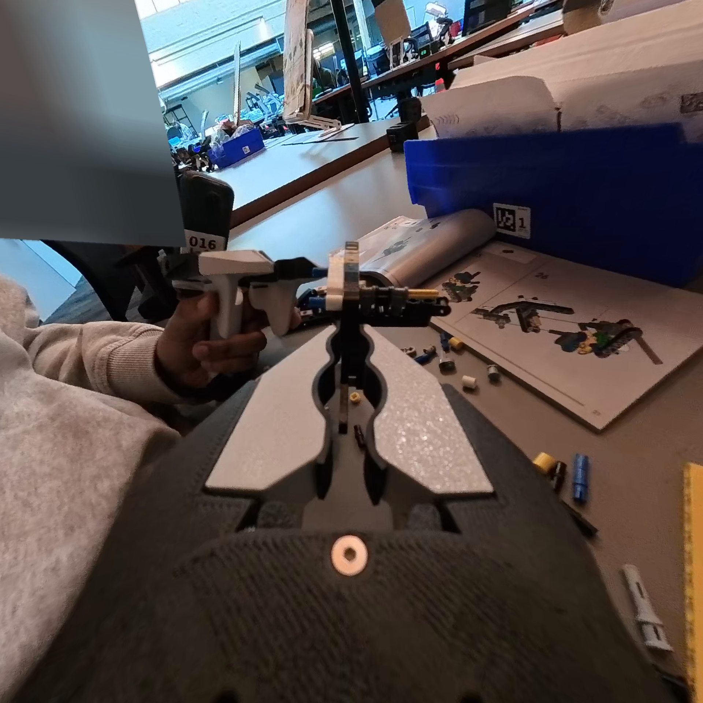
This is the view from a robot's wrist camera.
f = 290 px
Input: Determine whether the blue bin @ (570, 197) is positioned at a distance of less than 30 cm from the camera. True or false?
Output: True.
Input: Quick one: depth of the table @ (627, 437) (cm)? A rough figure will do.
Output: 15
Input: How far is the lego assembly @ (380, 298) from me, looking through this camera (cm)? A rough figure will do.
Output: 15
